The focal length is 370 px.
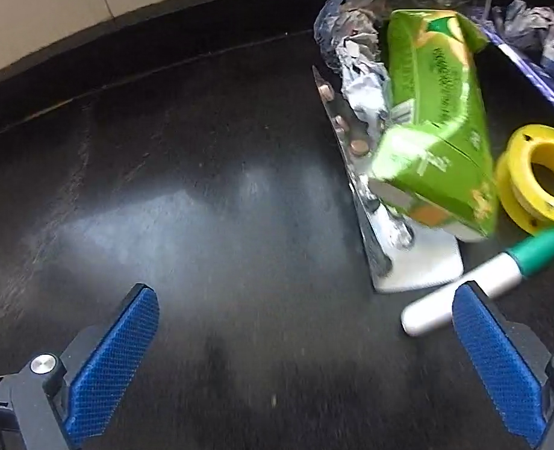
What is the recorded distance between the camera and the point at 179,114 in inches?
8.17

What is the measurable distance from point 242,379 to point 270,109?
141 mm

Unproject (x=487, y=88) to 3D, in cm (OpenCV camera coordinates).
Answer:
(13.1, -8.2, 19.1)

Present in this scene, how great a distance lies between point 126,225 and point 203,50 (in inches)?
5.05

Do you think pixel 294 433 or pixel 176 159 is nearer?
pixel 294 433

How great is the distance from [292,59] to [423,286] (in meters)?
0.158

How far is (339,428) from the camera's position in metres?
0.129

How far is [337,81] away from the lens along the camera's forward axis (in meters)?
0.204

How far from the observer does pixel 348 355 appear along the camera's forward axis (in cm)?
14.2

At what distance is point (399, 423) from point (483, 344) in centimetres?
6.0

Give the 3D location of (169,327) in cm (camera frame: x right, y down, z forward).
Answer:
(-4.7, 4.6, 15.4)

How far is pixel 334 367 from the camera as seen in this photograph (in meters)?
0.140

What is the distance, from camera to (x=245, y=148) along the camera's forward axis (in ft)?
0.625

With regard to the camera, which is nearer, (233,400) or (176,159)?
(233,400)

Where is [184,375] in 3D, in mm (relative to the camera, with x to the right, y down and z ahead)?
(-39, 64, 145)

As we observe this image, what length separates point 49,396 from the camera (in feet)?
0.210

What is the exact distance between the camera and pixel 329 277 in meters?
0.157

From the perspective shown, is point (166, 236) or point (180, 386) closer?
point (180, 386)

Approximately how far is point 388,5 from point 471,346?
174mm

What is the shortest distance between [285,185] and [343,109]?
0.056 m

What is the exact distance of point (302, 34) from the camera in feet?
0.746
